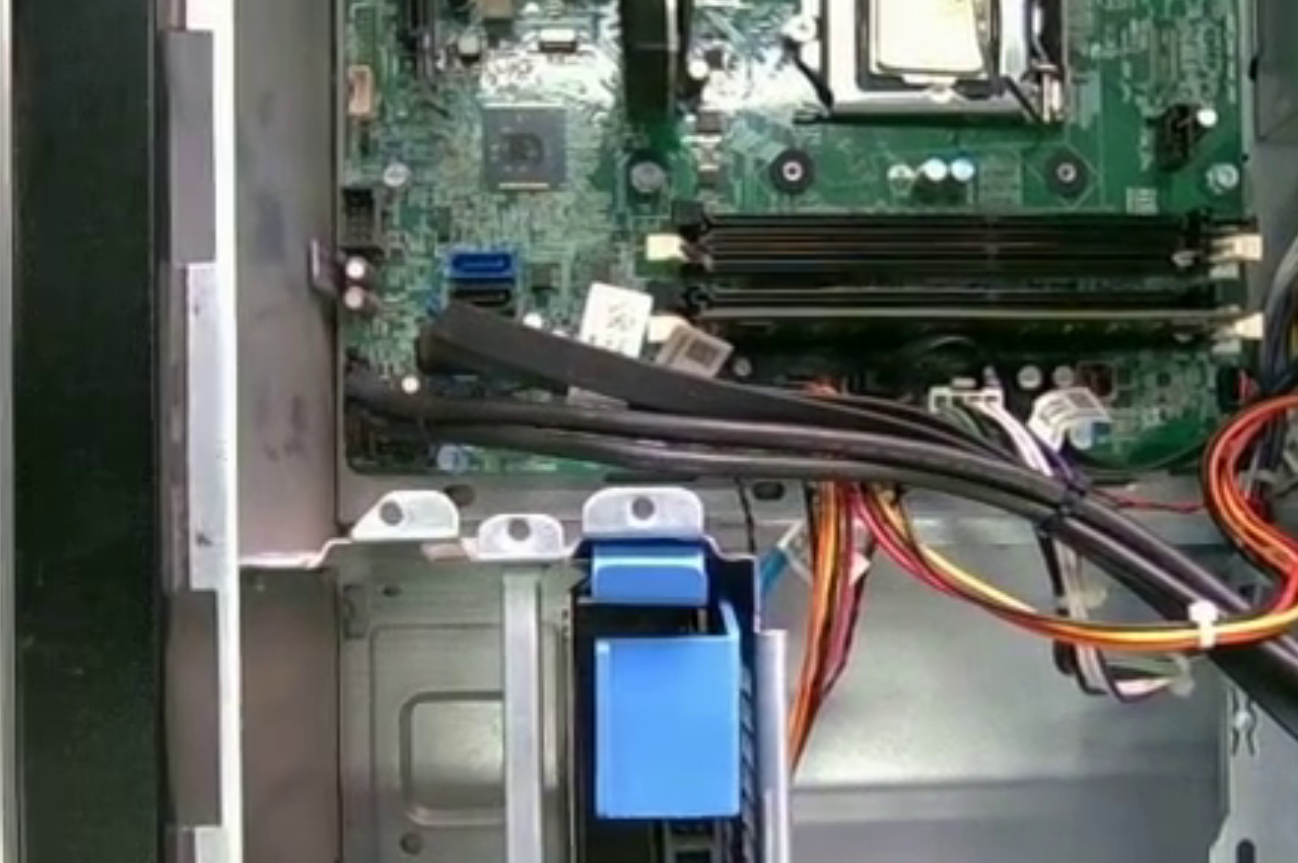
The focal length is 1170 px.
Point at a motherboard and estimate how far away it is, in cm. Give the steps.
Location: (850, 99)
Opposite edges: (344, 135), (1243, 135)
Apparent size = 1243 - 344 = 899 px
Actual size ≈ 24.3 cm
Distance from the camera = focal length · actual size / apparent size = 1170 · 24.3 / 899 = 31.6 cm
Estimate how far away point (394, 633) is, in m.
0.319
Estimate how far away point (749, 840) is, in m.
0.181
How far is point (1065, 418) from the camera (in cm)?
30.2
